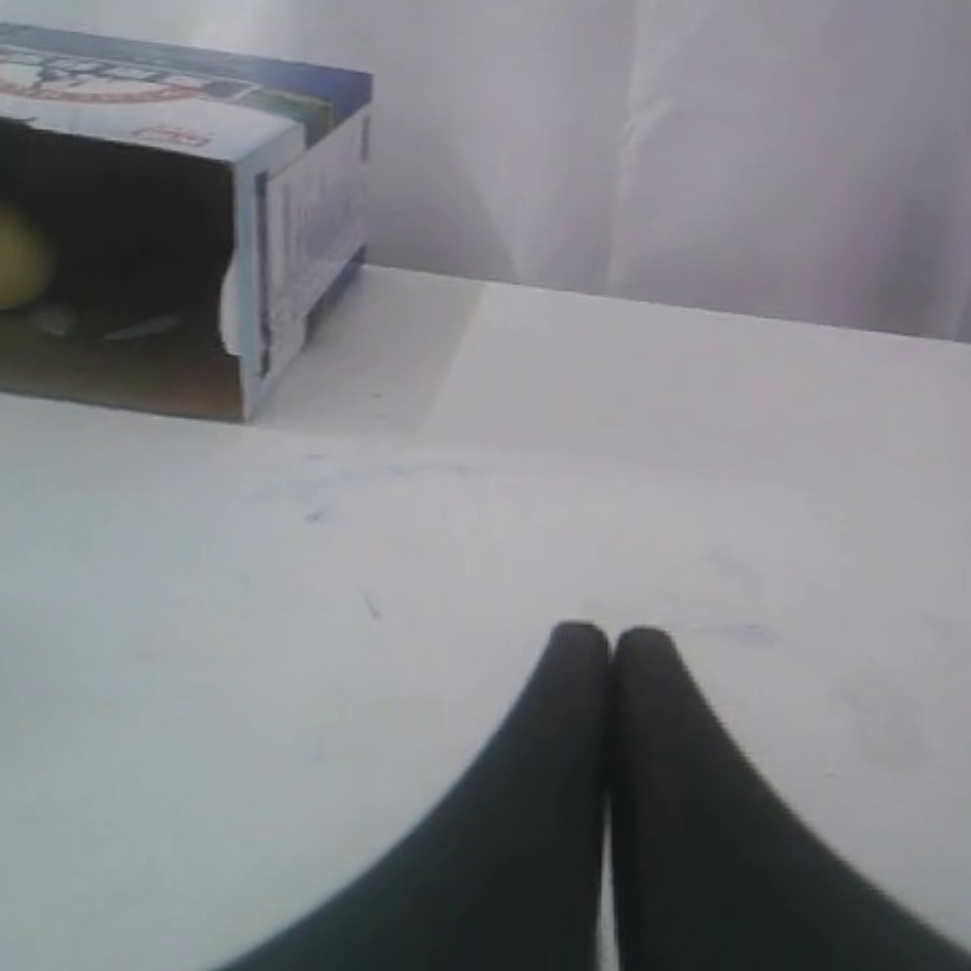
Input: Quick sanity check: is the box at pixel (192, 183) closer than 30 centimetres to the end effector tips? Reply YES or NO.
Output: NO
